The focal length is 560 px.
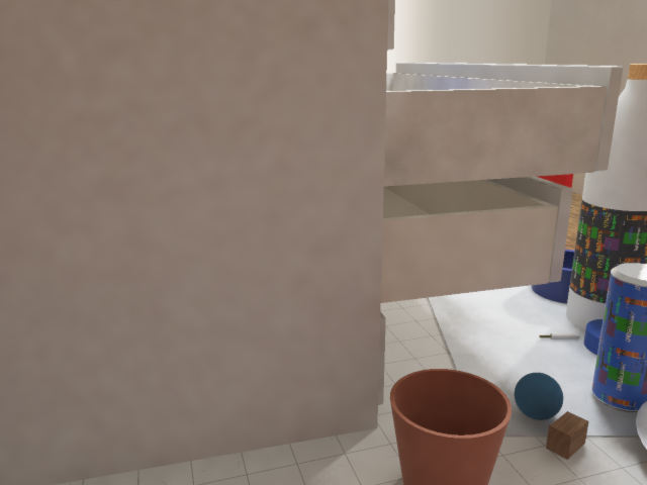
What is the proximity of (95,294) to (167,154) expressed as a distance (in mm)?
117

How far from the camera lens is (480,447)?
1.252ft

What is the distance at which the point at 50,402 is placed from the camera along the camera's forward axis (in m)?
0.43

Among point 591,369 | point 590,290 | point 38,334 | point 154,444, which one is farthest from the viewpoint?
point 590,290

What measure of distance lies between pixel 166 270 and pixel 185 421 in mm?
134

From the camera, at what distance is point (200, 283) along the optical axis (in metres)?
0.43

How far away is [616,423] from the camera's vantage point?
51.4 cm

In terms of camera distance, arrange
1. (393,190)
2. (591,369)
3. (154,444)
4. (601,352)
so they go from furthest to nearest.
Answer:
(393,190) > (591,369) > (601,352) > (154,444)

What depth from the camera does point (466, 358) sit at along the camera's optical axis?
0.63 meters

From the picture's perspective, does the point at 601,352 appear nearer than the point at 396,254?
No

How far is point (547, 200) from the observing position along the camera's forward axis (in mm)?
526

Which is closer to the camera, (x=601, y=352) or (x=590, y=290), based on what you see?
(x=601, y=352)

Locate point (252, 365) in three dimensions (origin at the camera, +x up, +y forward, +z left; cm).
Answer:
(-10.1, 46.1, 5.9)

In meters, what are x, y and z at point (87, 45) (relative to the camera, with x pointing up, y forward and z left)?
(0.127, 0.361, 0.152)

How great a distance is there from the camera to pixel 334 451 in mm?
484

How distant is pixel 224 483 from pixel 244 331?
0.400ft

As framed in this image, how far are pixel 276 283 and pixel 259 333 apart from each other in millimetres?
45

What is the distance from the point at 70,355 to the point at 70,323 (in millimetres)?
26

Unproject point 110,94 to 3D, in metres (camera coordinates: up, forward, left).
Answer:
(0.098, 0.373, 0.142)

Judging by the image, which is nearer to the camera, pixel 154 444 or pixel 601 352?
pixel 154 444

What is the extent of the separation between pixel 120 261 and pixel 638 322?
44.1cm

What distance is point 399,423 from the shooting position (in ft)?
1.32

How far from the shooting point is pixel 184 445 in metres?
0.47
